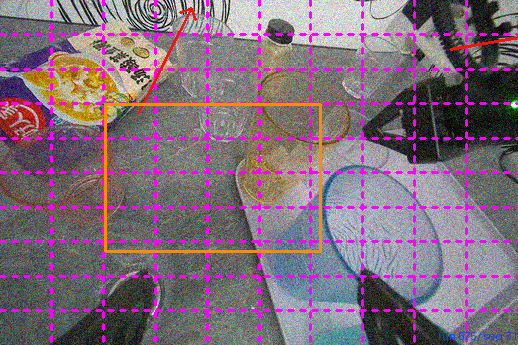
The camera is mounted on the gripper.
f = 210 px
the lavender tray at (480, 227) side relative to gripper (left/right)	Right.
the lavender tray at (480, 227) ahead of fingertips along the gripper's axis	193 mm.
